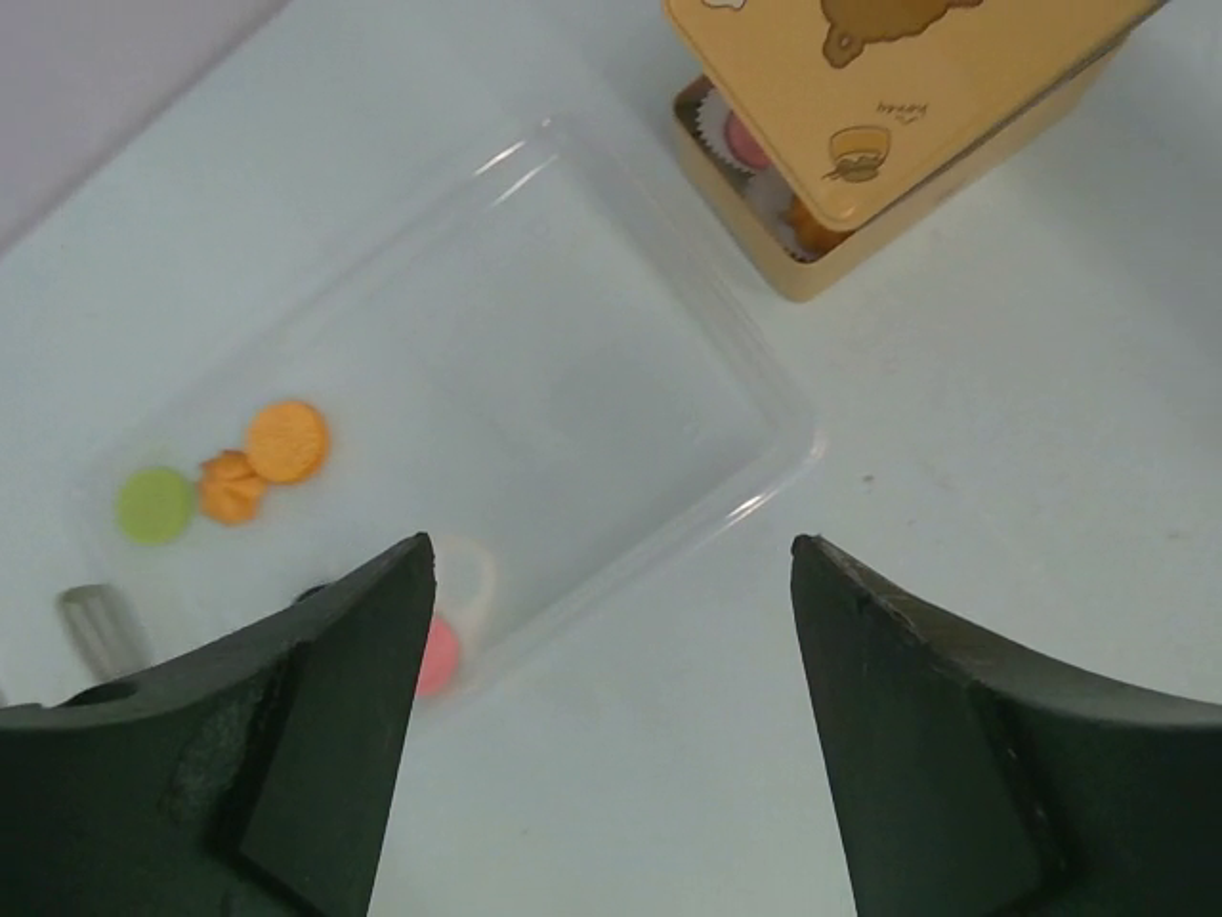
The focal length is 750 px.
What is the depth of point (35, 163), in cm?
44.9
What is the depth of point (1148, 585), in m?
0.358
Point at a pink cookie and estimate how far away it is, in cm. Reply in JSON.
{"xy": [443, 650], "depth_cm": 39.6}
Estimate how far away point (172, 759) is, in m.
0.064
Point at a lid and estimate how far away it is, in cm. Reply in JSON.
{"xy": [860, 94], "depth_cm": 25.7}
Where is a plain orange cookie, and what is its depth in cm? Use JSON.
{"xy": [287, 434], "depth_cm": 41.7}
